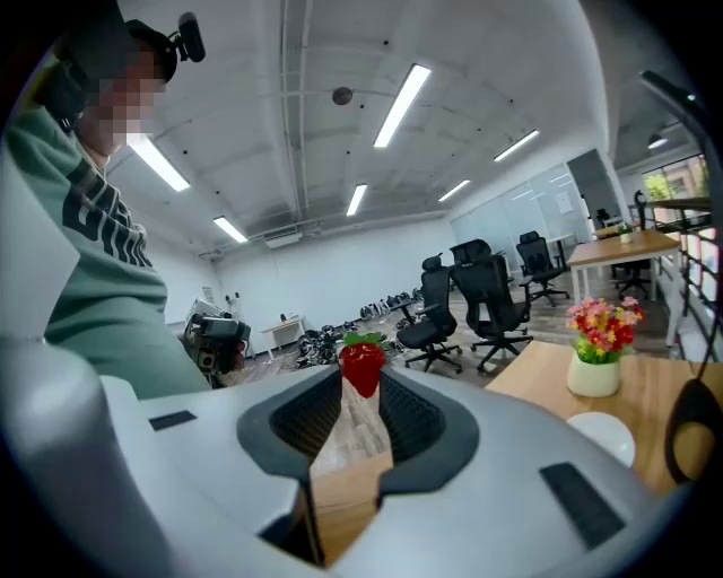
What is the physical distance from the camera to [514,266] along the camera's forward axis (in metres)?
3.824

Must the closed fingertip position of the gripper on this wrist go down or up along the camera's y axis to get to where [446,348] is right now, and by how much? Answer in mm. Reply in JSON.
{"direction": "down", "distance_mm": 646}

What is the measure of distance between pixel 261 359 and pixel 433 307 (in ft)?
14.152

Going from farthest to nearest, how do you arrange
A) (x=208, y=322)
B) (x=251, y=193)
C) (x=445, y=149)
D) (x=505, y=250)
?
(x=505, y=250) > (x=445, y=149) > (x=251, y=193) > (x=208, y=322)

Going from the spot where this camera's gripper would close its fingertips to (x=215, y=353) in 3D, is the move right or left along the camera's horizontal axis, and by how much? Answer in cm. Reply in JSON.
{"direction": "left", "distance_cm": 26.9}

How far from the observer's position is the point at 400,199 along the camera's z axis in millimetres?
5059

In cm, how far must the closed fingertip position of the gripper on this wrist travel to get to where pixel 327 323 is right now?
481.4

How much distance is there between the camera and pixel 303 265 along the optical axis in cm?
471.0

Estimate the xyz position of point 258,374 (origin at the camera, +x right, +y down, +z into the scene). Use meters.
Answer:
(-2.045, 1.751, 2.830)

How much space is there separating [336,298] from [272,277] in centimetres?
190.0

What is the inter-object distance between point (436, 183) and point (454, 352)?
5566 millimetres

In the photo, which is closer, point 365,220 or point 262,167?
point 262,167

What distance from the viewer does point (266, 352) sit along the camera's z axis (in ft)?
13.807

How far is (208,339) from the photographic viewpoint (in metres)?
0.242

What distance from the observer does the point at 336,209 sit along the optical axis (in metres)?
4.545

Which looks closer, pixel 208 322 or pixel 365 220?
pixel 208 322

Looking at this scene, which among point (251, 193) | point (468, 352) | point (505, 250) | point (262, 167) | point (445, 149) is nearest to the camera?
point (468, 352)

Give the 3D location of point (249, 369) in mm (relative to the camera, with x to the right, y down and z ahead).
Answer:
(-2540, 1900, 3196)

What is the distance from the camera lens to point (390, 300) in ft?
16.610

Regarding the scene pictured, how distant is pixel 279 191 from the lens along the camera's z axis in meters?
3.092

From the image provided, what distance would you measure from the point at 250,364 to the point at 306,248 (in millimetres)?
3458

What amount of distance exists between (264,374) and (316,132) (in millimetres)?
4310

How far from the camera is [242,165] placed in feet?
6.630

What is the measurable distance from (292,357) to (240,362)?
3.681 metres

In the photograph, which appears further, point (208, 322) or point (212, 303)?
point (212, 303)

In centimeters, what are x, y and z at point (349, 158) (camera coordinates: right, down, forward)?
(-25.8, -259.2, 301.8)

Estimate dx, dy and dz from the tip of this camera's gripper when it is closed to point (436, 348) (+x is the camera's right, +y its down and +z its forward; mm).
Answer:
(888, 695, 1758)
